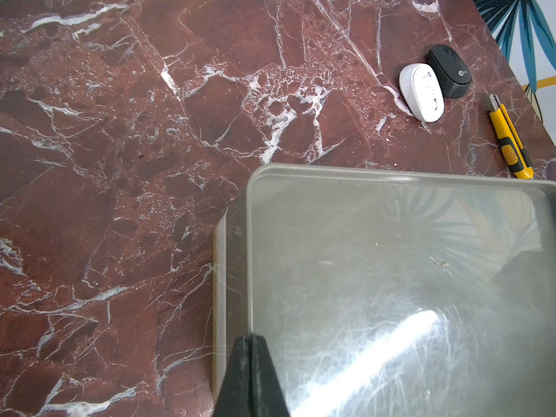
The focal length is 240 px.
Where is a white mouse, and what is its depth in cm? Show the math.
Pixel: (419, 87)
Edges: (412, 64), (431, 121)
Apparent size = √((431 − 412)² + (121 − 64)²) = 60 px
Real size ≈ 9.5 cm
Distance from the camera = focal length × real size ÷ apparent size = 240 × 9.5 ÷ 60 = 38.0 cm
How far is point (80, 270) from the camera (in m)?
0.273
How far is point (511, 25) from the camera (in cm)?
50.7
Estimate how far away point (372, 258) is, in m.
0.146
